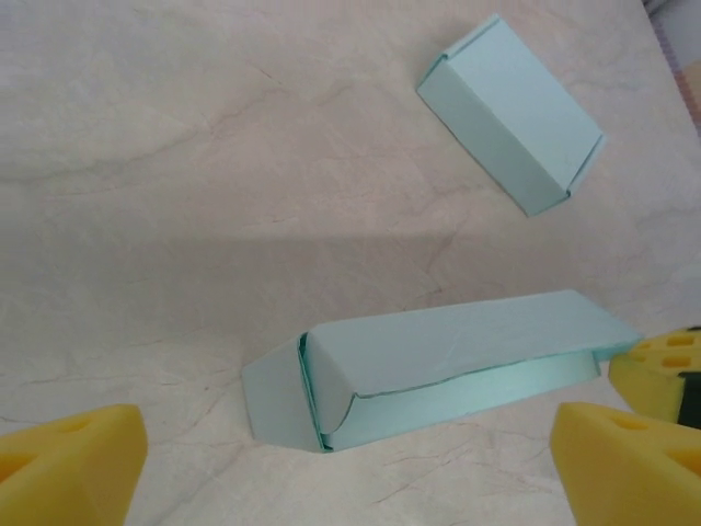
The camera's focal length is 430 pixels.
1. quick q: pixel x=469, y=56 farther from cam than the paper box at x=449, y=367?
yep
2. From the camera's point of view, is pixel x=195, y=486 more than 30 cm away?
nope
